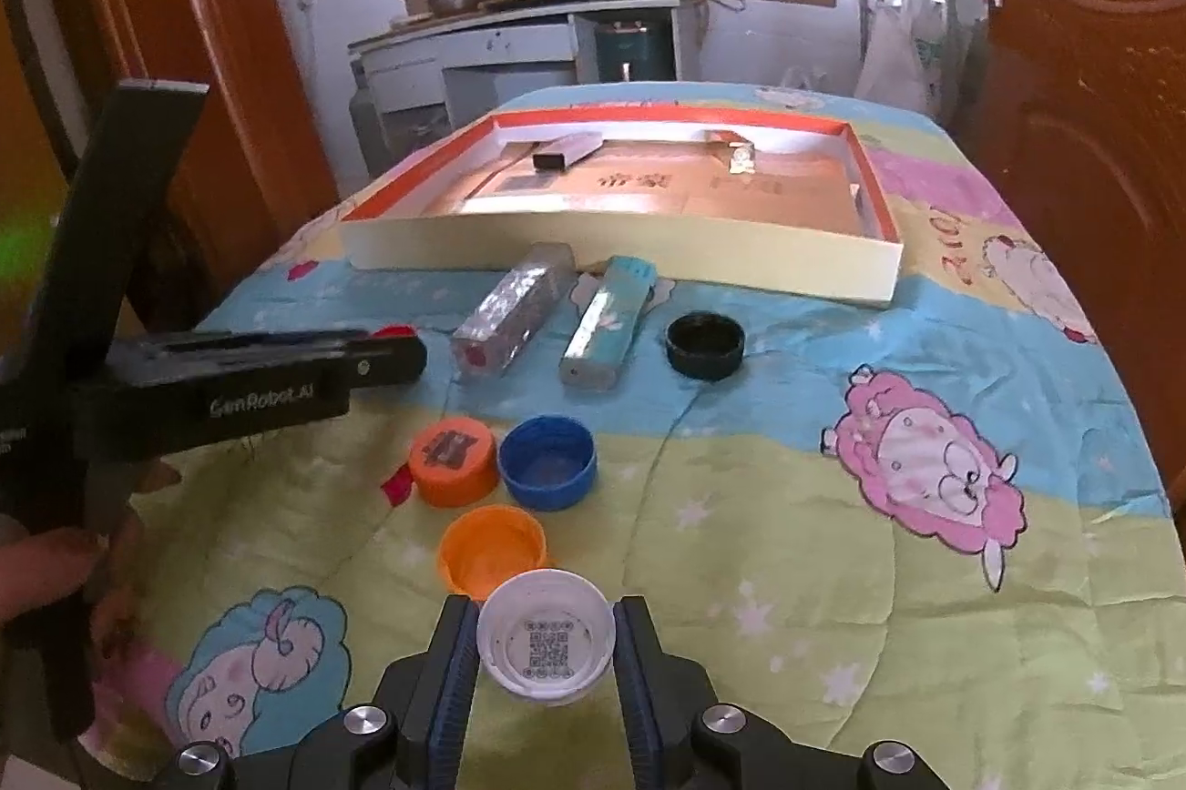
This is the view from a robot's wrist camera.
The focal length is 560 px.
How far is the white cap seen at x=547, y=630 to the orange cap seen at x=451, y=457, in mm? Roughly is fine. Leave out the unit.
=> 82
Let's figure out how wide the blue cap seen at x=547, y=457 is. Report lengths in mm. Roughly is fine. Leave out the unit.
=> 31
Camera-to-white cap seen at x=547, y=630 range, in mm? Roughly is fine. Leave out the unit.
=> 113
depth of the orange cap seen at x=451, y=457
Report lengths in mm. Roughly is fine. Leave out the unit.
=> 180
